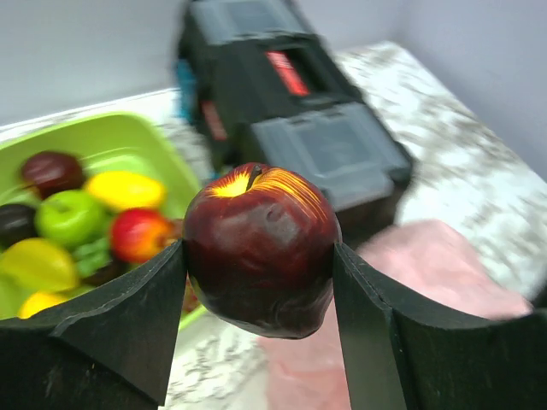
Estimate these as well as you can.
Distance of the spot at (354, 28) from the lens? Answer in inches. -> Roughly 31.3 inches.
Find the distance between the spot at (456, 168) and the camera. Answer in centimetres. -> Close to 66.4 centimetres.
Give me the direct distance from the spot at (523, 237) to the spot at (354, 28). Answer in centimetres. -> Looks like 58.3 centimetres.
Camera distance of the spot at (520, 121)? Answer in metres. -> It's about 0.705 metres away.
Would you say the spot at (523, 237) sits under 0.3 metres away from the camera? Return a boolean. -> False
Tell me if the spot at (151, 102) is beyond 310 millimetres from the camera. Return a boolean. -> True
